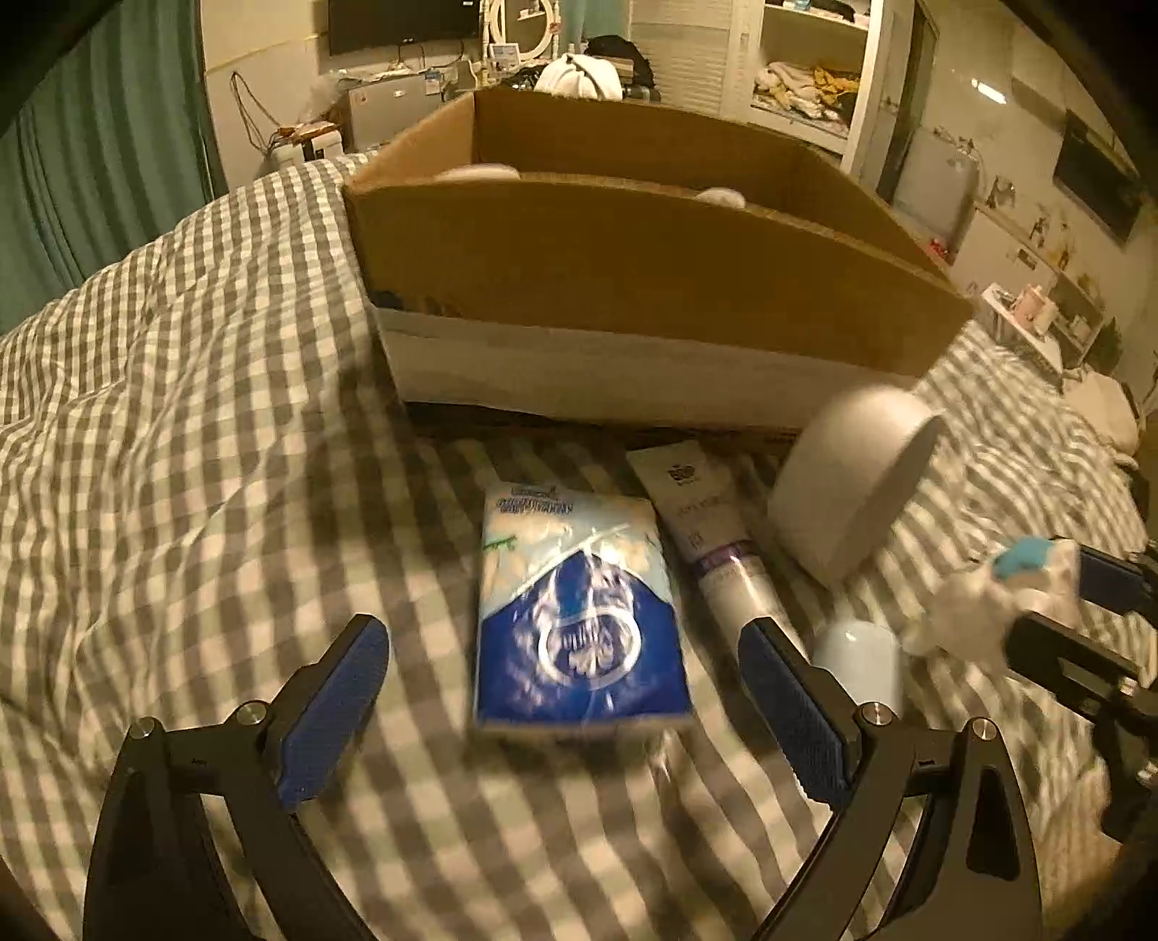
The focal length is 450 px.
(1) Ignore everything else; how wide is the blue packet? No need to be exact.
Solution: Looks like 52 millimetres.
(2) distance from camera to the blue packet? No need to be exact.
Solution: 107 millimetres.
